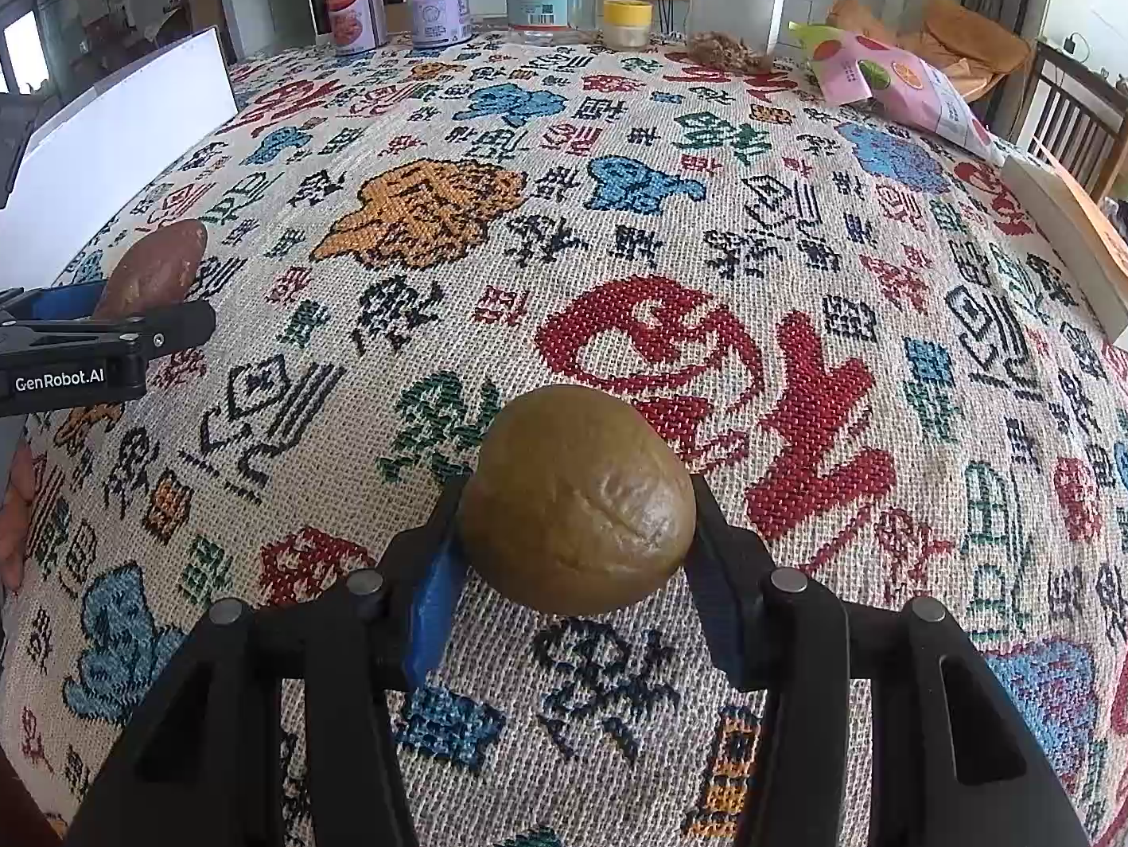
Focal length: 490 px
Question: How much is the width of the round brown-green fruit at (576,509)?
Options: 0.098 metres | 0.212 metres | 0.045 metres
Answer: 0.045 metres

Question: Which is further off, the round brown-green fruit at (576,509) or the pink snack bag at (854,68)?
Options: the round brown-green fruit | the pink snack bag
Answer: the pink snack bag

